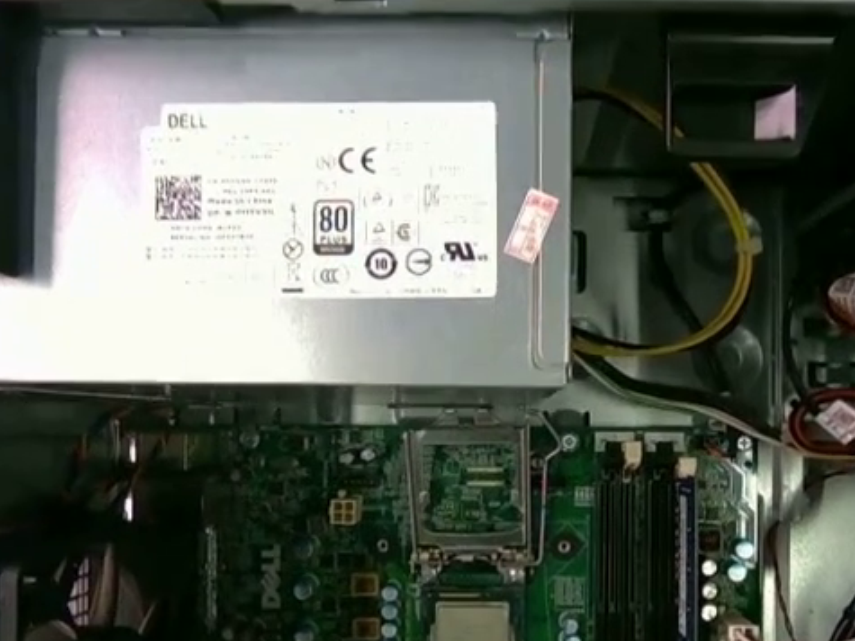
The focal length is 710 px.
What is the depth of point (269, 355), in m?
0.155
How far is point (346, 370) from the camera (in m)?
0.155
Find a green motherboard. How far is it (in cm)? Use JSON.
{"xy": [396, 569], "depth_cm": 29.4}
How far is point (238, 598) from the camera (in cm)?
29.5
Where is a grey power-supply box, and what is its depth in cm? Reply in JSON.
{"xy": [305, 204], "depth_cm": 15.4}
